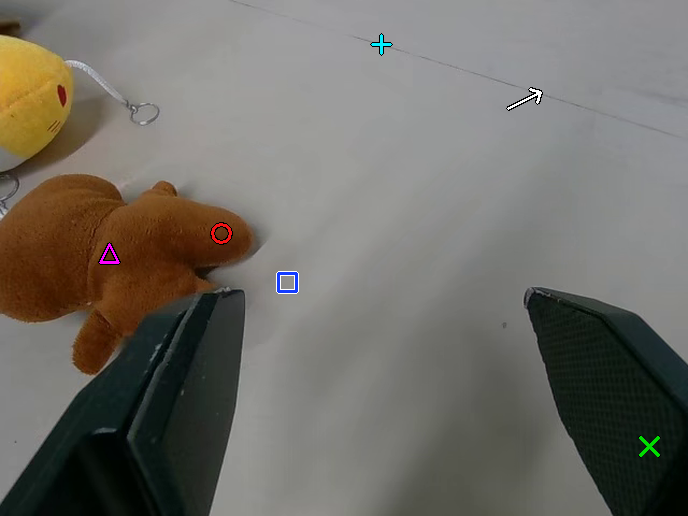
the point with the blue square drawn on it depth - 7.5 inches
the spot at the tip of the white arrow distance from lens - 9.6 inches
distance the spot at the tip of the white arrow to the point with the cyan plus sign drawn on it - 4.1 inches
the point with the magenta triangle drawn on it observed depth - 6.3 inches
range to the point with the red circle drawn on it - 6.9 inches
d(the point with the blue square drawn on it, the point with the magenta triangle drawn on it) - 2.9 inches
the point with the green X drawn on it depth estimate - 2.5 inches
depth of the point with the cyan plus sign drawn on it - 10.9 inches
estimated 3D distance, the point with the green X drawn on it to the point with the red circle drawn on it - 6.0 inches
